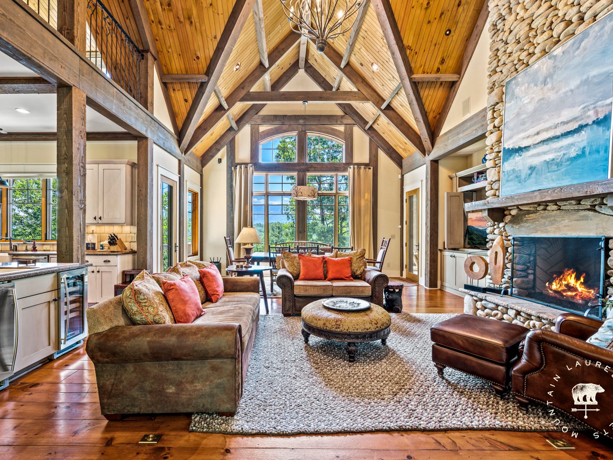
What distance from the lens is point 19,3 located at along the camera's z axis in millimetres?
2282

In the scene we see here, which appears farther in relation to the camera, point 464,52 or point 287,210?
point 287,210

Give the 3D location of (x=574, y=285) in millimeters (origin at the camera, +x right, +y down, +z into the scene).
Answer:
(2600, 536, 3150)

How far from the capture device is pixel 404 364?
2826mm

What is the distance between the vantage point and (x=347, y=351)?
9.37ft

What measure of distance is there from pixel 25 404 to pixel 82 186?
1.97 m

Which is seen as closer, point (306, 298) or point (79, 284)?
point (79, 284)

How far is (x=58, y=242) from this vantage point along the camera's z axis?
9.66 feet

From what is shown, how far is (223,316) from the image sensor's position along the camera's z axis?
2.63 metres

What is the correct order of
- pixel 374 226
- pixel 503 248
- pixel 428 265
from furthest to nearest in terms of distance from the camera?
pixel 374 226 → pixel 428 265 → pixel 503 248

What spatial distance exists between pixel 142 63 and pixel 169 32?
2.12ft

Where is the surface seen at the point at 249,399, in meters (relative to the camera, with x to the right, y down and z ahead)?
(-0.40, 1.19, 2.18)

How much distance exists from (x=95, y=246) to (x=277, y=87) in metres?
5.44

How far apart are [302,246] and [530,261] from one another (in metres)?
5.52

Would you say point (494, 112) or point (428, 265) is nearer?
point (494, 112)

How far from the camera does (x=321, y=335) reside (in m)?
2.93

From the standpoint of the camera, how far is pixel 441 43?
16.3 ft

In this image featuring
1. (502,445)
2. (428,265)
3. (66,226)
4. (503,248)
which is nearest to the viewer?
(502,445)

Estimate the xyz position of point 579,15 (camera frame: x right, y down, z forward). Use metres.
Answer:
(2.49, -1.96, 2.97)

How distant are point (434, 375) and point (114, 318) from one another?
2.46 metres

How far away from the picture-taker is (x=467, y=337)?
2383mm

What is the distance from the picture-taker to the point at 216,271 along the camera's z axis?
3.49 metres

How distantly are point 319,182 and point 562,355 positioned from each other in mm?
7363
